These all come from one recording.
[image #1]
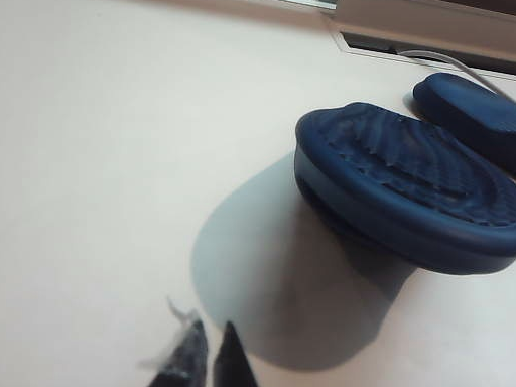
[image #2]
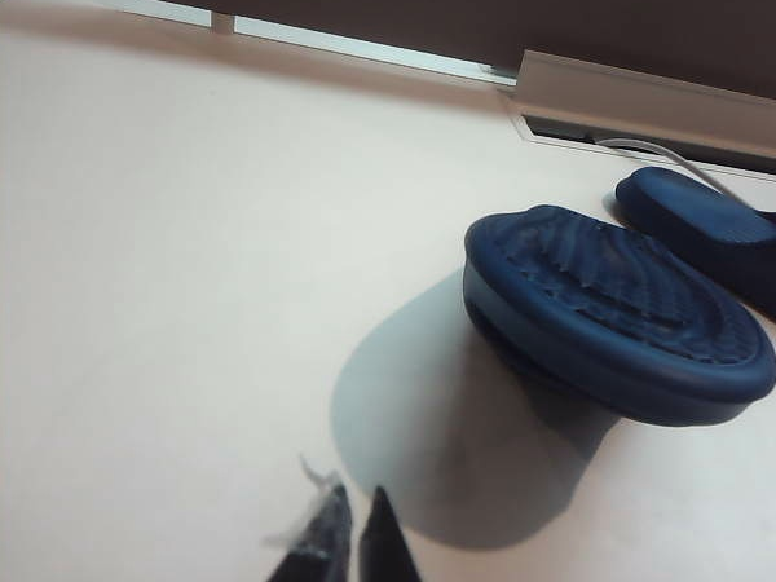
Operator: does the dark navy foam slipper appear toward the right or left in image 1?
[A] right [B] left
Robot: A
